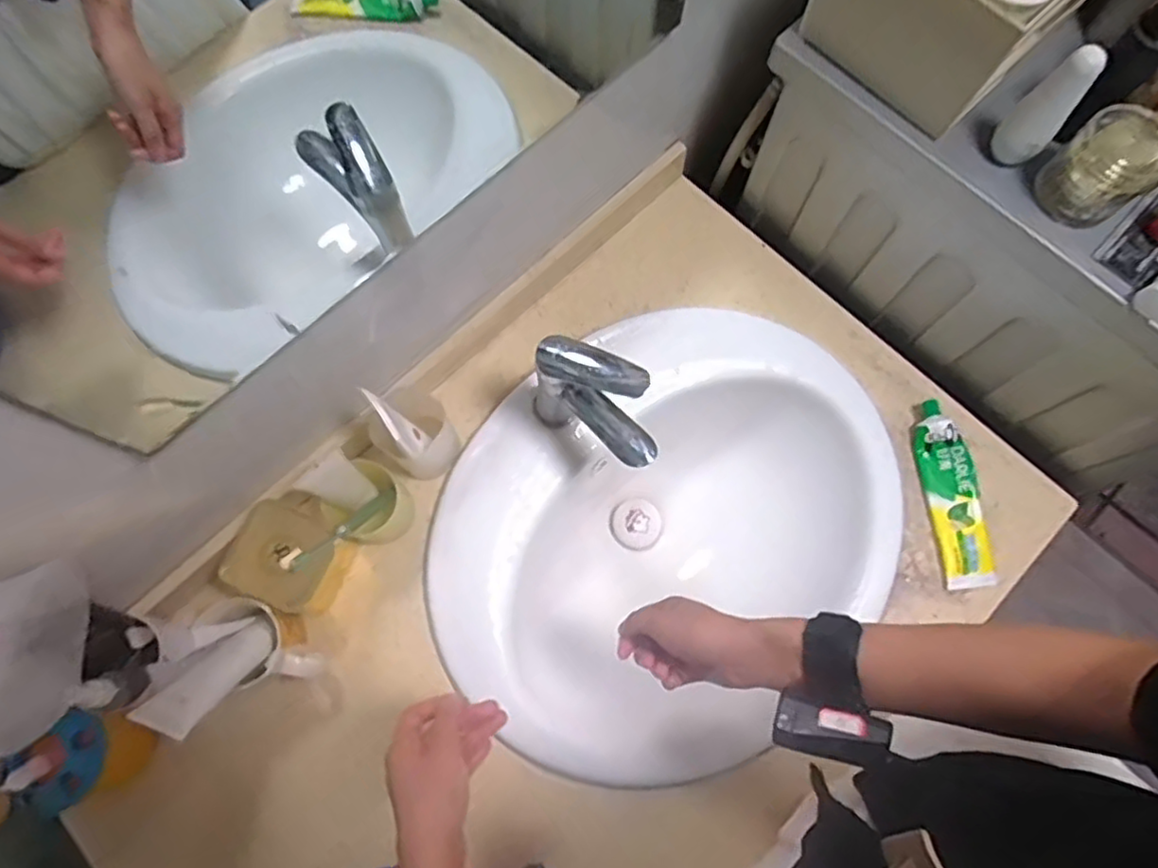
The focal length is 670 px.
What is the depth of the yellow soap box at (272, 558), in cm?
69.2
